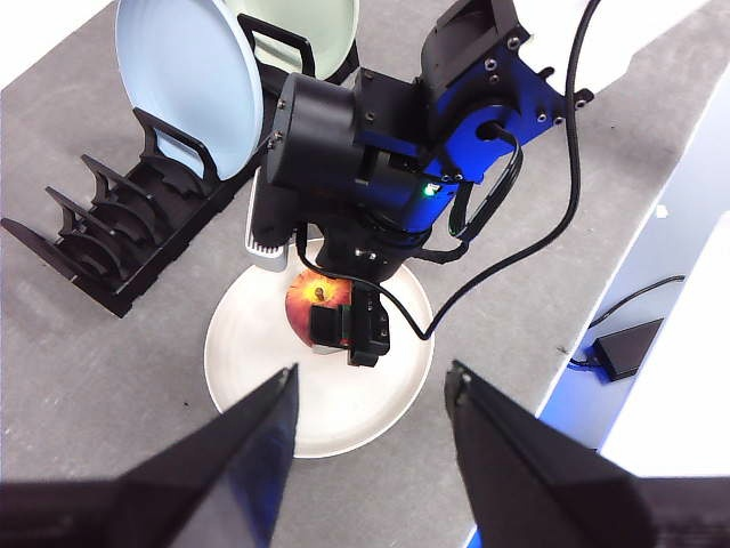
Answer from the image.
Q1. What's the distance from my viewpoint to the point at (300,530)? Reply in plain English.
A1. Depth: 40 cm.

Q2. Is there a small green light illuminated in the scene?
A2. Yes, a small green light is illuminated on the robotic arm.

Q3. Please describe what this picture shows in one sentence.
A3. A black robotic arm reaches over a red and yellow apple on a pale round plate, beside a black rack holding other dishes on a grey surface.

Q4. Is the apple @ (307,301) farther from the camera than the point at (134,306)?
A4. No.

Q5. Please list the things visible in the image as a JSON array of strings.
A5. ["robotic arm", "apple", "pale round plate", "light blue plate", "pale green dish", "black dish rack", "black cable", "gripper fingers", "small black box with a cable", "grey surface"]

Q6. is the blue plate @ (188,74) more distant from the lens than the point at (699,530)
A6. Yes.

